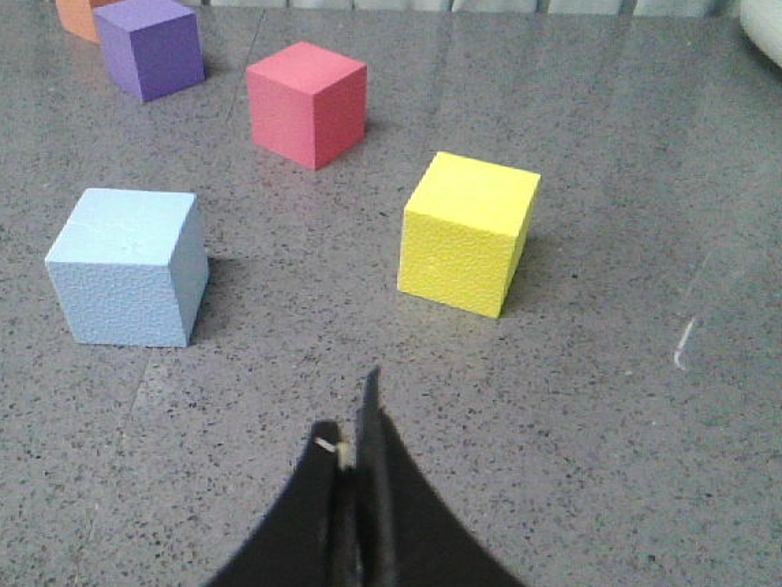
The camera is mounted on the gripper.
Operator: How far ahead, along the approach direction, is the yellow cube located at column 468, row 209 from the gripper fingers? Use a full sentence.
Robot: The fingertips would come level with the yellow cube located at column 468, row 209 after a forward move of 243 mm.
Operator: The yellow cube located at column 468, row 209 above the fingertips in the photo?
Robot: Yes.
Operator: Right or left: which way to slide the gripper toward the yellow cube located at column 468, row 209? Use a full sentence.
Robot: The yellow cube located at column 468, row 209 is positioned to the gripper's right.
